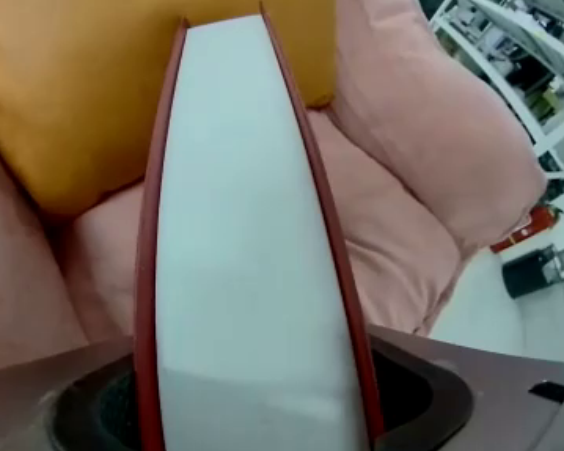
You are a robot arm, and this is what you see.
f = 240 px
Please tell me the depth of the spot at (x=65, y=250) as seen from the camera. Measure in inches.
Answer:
approx. 5.5 inches
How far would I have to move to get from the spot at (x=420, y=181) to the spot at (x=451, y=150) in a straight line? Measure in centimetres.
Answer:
approx. 5.4 centimetres
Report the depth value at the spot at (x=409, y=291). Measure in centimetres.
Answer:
approx. 24.6 centimetres
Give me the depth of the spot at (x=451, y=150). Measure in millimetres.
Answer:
approx. 237 millimetres
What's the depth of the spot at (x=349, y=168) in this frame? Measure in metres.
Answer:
approx. 0.291 metres
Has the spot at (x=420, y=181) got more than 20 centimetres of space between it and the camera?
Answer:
yes
